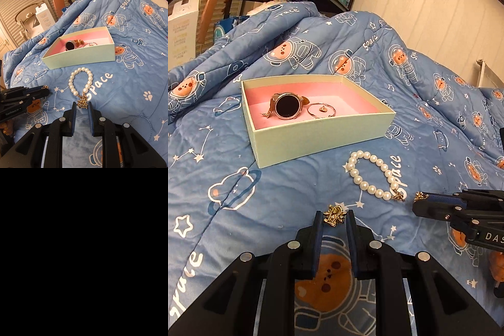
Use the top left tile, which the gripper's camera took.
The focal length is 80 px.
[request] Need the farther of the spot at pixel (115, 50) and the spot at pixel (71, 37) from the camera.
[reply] I think the spot at pixel (71, 37).
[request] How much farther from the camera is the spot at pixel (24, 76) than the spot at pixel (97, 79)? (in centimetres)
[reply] Close to 8.9 centimeters.
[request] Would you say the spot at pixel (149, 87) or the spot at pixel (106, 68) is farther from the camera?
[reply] Looks like the spot at pixel (106, 68).
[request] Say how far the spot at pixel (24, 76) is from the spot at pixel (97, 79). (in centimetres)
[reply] Approximately 28.0 centimeters.
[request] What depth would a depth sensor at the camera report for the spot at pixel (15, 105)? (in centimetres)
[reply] Somewhere near 8.6 centimeters.
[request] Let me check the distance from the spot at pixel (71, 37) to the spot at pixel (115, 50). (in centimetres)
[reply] Roughly 18.0 centimeters in a straight line.
